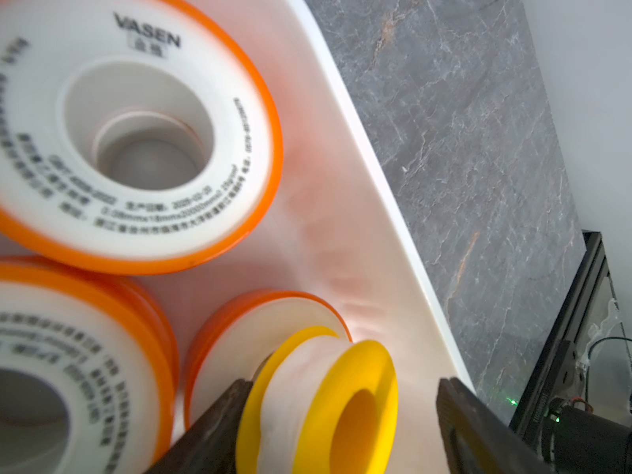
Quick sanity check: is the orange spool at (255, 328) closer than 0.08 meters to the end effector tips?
Yep

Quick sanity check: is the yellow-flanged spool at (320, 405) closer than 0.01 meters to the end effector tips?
Nope

